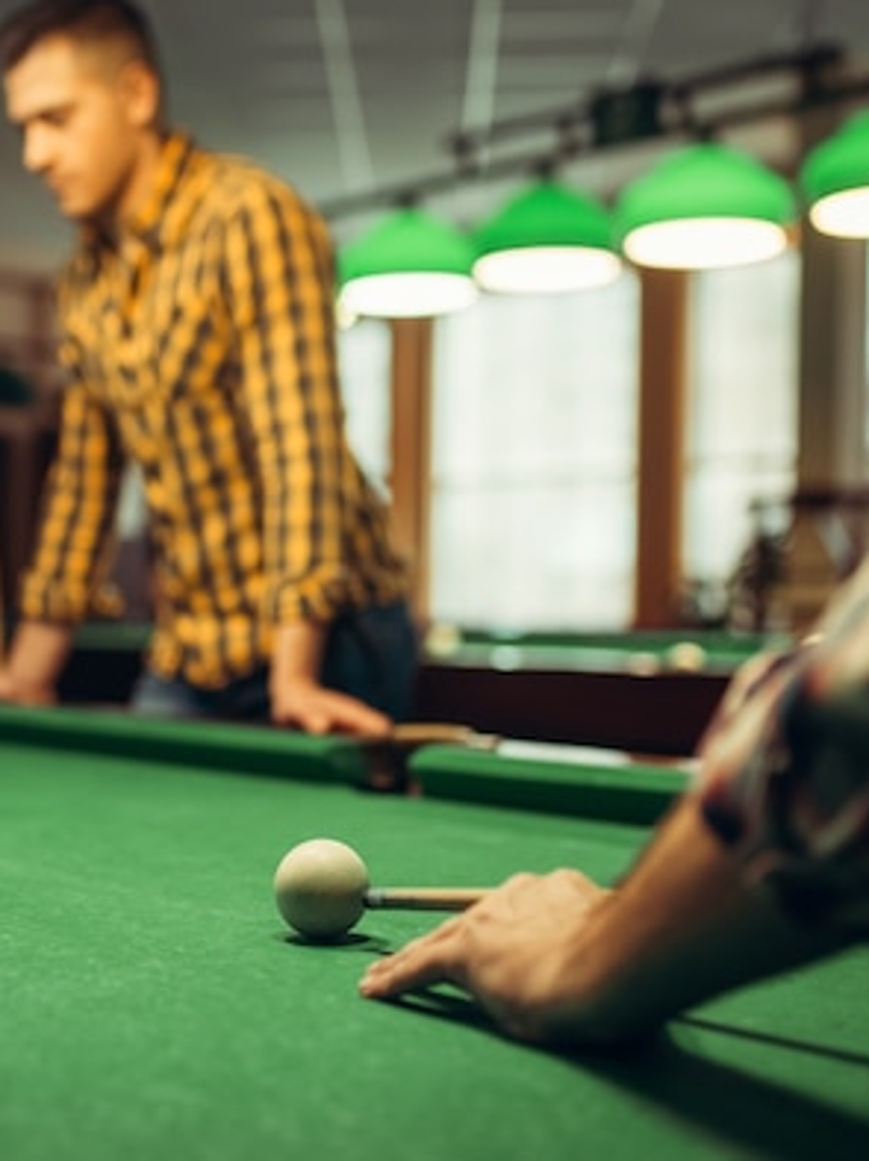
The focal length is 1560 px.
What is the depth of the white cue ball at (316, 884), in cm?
120.5
